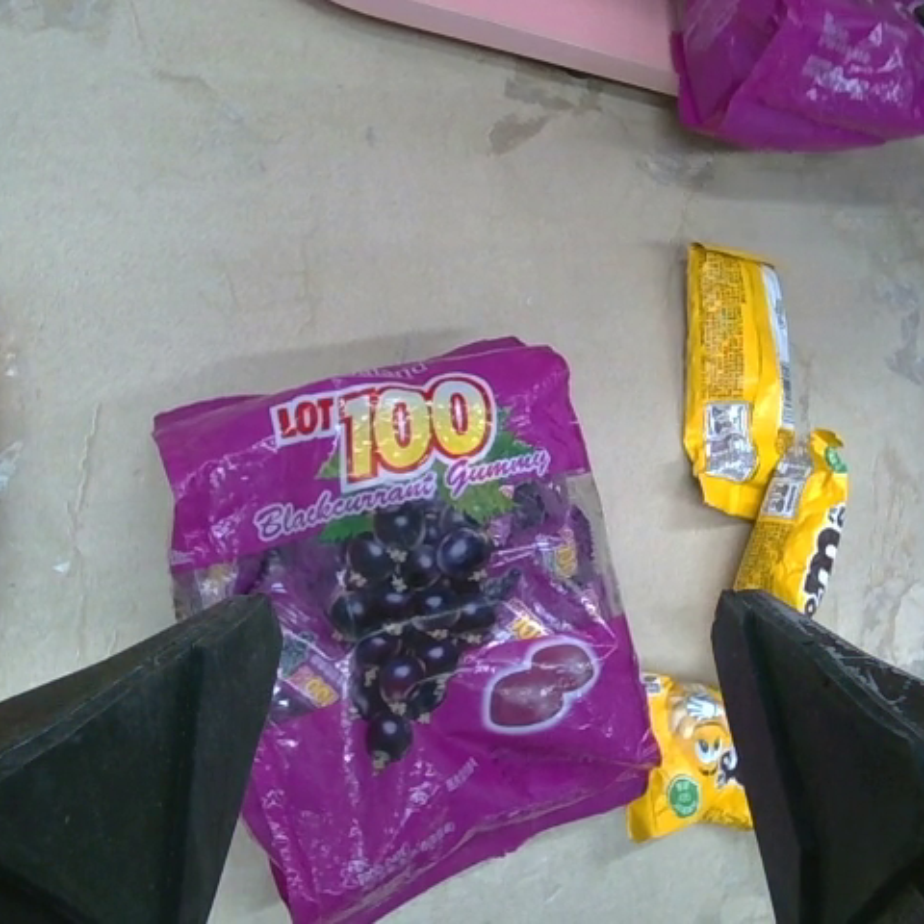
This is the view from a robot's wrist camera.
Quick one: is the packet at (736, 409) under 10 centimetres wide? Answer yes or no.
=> yes
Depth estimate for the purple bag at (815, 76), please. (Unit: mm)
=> ~317 millimetres
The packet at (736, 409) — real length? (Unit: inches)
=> ~4.6 inches
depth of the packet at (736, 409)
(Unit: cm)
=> ~36.7 centimetres
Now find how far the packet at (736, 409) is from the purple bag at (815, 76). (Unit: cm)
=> ~13.6 centimetres
